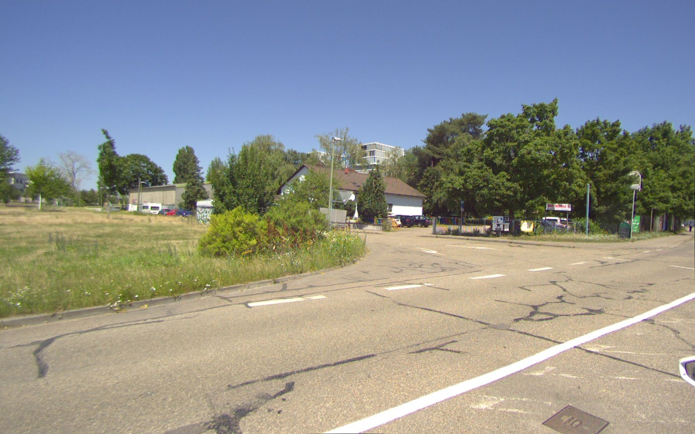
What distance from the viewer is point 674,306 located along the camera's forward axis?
21.3 ft

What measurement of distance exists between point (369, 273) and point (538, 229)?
21934mm

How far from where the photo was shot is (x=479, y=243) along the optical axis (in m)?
19.7

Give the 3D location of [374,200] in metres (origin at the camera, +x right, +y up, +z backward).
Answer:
(2.30, 1.76, -34.45)

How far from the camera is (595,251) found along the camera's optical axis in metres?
16.8

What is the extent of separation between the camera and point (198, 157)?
68.5 m

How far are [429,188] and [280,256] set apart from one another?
56.4 metres

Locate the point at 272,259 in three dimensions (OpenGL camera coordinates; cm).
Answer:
(-211, -105, -972)

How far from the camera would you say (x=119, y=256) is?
8894 millimetres

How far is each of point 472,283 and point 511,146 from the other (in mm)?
21880

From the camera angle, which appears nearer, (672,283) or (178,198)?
(672,283)

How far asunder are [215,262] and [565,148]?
80.7ft

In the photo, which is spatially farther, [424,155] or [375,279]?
[424,155]

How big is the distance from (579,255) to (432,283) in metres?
10.5

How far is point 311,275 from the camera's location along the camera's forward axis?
895 cm

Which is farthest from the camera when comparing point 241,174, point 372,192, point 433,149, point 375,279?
point 433,149

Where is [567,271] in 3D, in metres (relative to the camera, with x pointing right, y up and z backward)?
(6.55, -1.52, -10.75)

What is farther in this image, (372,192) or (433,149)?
(433,149)

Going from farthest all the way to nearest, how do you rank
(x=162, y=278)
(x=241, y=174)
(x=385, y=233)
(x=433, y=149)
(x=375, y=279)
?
1. (x=433, y=149)
2. (x=385, y=233)
3. (x=241, y=174)
4. (x=375, y=279)
5. (x=162, y=278)

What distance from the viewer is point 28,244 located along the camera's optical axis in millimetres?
10602

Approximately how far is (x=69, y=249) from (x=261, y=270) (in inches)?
213

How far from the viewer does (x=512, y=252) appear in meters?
16.0

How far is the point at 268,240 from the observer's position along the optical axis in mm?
10827
